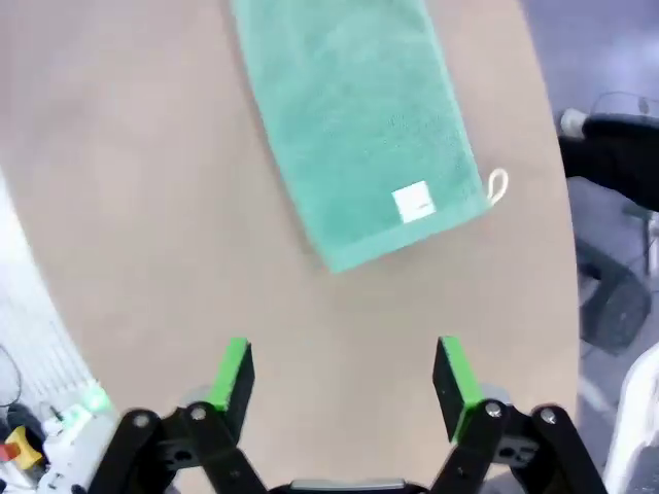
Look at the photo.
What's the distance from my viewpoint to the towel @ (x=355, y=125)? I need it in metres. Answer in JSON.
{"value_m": 0.321}
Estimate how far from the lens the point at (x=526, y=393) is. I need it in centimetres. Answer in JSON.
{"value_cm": 42.1}
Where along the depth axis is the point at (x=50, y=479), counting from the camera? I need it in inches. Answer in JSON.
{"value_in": 14.9}
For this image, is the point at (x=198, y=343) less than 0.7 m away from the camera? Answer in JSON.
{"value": true}
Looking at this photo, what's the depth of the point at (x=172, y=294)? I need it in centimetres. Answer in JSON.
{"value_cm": 35.6}
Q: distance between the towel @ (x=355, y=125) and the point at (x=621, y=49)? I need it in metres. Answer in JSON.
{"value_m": 1.735}
